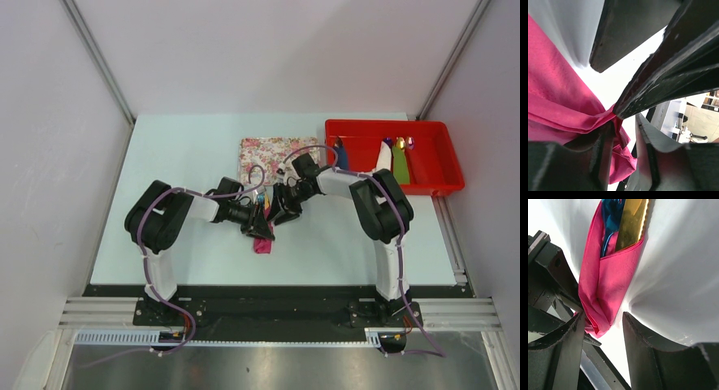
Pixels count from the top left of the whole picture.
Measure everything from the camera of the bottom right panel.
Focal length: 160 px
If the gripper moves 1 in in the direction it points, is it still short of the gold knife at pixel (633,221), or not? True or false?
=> false
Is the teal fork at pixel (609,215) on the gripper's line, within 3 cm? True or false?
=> false
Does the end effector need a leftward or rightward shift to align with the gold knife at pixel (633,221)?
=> right
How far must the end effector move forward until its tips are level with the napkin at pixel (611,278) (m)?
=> 0.019
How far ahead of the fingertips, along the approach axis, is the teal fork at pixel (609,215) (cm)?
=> 3.1
